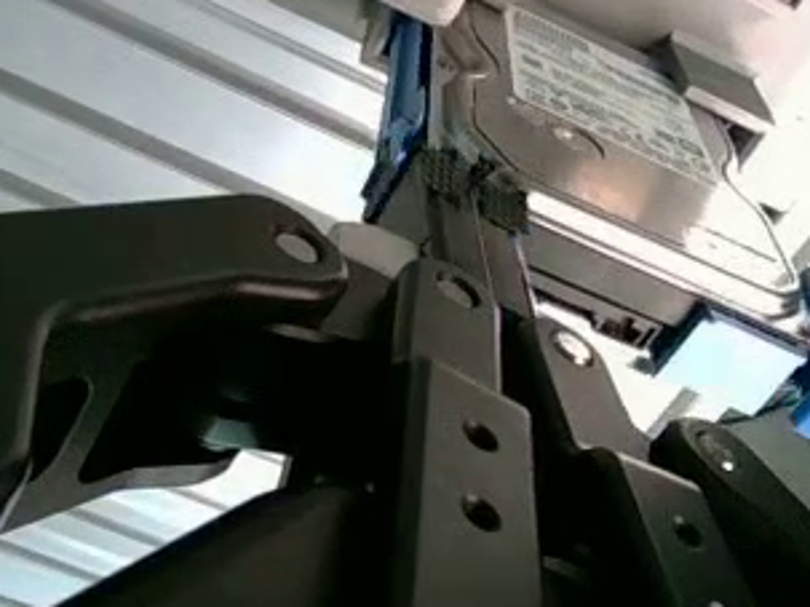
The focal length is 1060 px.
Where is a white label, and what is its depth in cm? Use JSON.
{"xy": [600, 92], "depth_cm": 29.0}
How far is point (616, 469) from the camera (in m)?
0.101
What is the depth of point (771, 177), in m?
0.380
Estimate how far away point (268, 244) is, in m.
0.114
